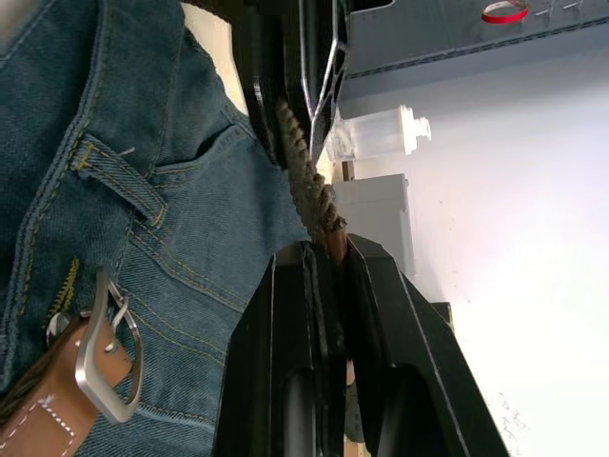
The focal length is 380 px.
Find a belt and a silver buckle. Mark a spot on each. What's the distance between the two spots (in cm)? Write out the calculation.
Belt: at (58, 399), depth ≈ 11.0 cm
Silver buckle: at (91, 381), depth ≈ 11.2 cm
Difference across the image ≈ 0.9 cm
Depth difference = 11.2 - 11.0 = 0.2 cm
Straight-line distance = √(difference across the image² + depth difference²) = √(0.9² + 0.2²) = 0.9 cm
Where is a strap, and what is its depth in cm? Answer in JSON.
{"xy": [53, 421], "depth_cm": 10.9}
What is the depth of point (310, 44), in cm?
11.2
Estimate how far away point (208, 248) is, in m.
0.235
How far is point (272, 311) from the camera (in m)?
0.064
